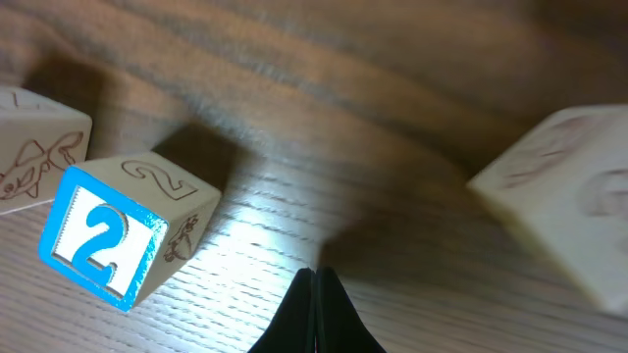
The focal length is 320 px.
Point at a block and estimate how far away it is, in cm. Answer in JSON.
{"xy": [133, 206], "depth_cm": 7.5}
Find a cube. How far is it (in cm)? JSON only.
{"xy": [552, 186], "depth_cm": 6.2}
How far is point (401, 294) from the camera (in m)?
0.101
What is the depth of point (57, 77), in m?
0.106
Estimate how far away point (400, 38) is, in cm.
8.7
